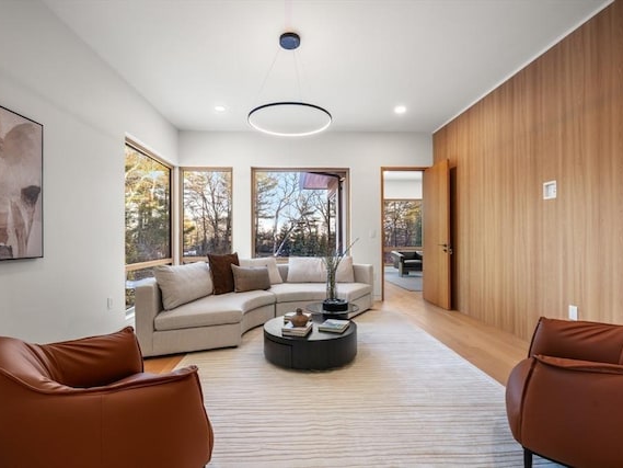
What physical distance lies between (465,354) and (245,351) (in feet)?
6.86

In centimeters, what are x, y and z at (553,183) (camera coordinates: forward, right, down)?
(298, 227, -47)

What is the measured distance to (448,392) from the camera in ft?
7.30

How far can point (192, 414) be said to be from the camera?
43.2 inches

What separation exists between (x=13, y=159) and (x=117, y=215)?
4.26 feet

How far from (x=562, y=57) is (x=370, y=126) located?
8.38 feet

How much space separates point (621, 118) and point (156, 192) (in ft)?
16.6

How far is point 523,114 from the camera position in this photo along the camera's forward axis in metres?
3.30

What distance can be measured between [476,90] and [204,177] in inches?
162

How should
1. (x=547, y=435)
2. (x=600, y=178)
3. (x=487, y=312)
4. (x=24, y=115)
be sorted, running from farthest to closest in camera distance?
(x=487, y=312) > (x=600, y=178) > (x=24, y=115) > (x=547, y=435)

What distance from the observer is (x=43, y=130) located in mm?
2260

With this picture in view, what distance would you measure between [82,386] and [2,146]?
5.43ft

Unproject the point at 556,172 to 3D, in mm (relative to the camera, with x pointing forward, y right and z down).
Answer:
(2927, 2262, -568)

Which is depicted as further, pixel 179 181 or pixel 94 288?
pixel 179 181

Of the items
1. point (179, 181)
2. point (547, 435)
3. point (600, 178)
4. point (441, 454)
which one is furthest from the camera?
point (179, 181)

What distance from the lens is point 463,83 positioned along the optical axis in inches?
143

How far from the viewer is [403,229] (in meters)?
10.0

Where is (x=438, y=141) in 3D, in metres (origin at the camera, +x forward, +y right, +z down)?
(5.18, 2.09, -1.53)

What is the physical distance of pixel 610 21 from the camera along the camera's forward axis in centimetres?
241

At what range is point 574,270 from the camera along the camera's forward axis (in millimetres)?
2774

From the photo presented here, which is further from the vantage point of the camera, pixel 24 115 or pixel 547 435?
pixel 24 115

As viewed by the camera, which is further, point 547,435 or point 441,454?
point 441,454

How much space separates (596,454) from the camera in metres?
1.22
